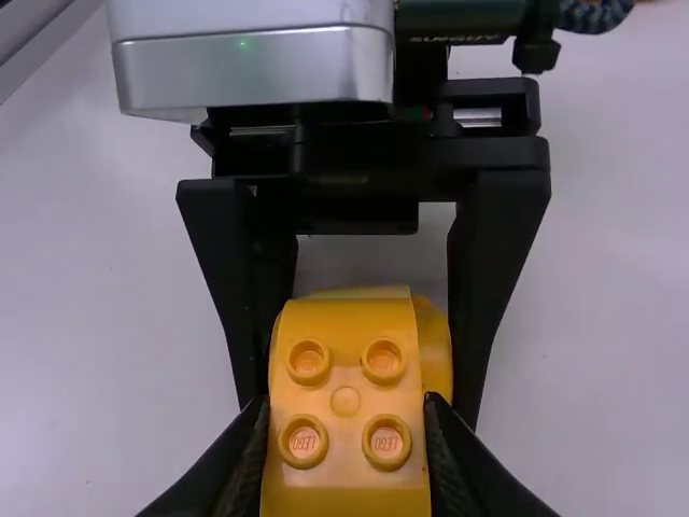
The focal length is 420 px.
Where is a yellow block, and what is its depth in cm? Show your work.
Position in the image: (346, 469)
Opposite edges: (269, 397), (423, 407)
Size in the image = √((423 − 269)² + (407 − 397)²) = 154 px
Physical size ≈ 3.3 cm
Depth = focal length × physical size / size in the image = 420 × 3.3 / 154 = 9.0 cm
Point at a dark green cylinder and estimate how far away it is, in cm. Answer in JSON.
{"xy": [464, 18], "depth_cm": 7.8}
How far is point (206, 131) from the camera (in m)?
0.12
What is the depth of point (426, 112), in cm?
11.1
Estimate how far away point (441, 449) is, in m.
0.07
